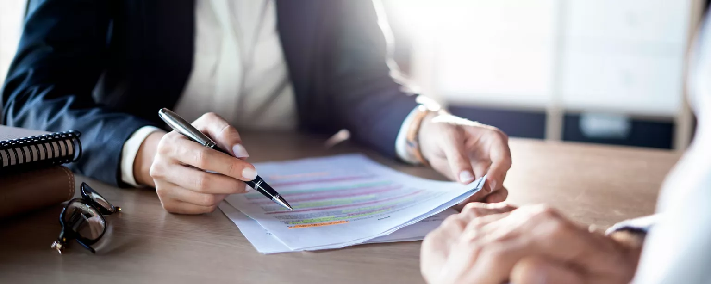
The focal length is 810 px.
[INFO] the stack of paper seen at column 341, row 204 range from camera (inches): 27.0
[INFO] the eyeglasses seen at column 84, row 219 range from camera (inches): 23.3
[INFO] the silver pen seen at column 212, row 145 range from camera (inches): 25.8
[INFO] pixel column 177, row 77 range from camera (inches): 37.8
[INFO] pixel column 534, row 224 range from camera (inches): 19.8
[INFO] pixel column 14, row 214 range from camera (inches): 24.5
